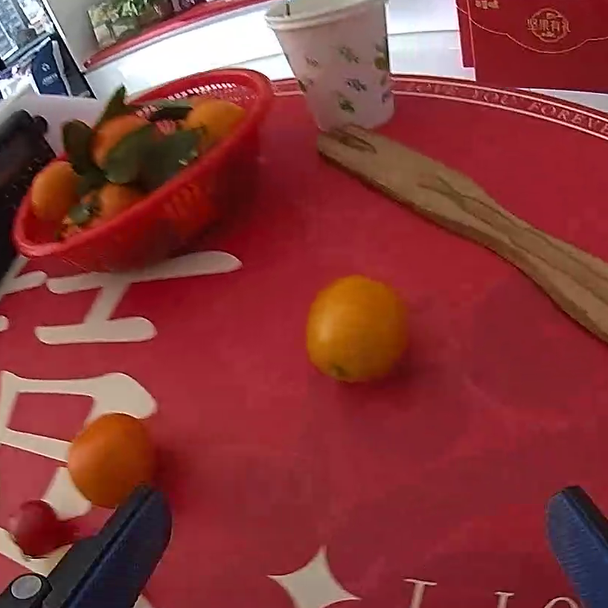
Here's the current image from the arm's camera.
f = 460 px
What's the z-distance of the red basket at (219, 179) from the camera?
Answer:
0.197 m.
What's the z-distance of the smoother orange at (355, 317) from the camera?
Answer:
0.141 m.
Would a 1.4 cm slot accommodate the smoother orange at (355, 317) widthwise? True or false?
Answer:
False.
